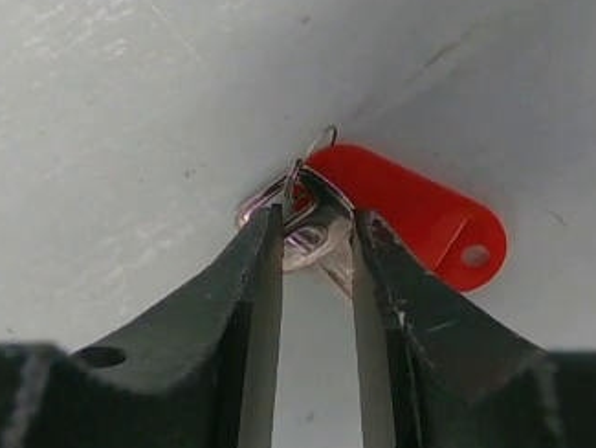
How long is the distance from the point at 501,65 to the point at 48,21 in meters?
0.09

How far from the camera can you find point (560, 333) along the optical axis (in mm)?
169

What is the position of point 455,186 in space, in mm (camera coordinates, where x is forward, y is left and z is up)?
(155, -34, 8)

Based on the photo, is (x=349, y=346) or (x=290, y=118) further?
(x=349, y=346)

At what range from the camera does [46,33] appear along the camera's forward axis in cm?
14.4

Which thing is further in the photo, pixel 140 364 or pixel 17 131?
pixel 17 131

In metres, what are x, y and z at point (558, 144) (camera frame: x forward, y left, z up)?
(0.151, -0.056, 0.017)

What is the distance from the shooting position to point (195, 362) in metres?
0.08

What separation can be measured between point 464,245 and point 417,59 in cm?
4.2

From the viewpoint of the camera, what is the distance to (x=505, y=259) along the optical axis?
162mm

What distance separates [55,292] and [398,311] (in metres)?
0.10

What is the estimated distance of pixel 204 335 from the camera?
86mm

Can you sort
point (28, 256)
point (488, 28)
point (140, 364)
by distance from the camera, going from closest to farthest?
1. point (140, 364)
2. point (488, 28)
3. point (28, 256)

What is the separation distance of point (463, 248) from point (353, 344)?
0.04 m

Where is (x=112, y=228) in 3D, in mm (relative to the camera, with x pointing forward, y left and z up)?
(160, 41, -1)

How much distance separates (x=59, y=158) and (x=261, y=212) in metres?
0.05

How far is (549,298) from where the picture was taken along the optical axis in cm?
16.6

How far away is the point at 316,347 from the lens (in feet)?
0.56

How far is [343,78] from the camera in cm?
14.7

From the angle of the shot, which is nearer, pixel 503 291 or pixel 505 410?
pixel 505 410

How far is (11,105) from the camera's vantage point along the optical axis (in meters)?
0.15

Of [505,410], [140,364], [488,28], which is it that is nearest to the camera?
[505,410]

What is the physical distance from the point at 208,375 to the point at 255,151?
88mm
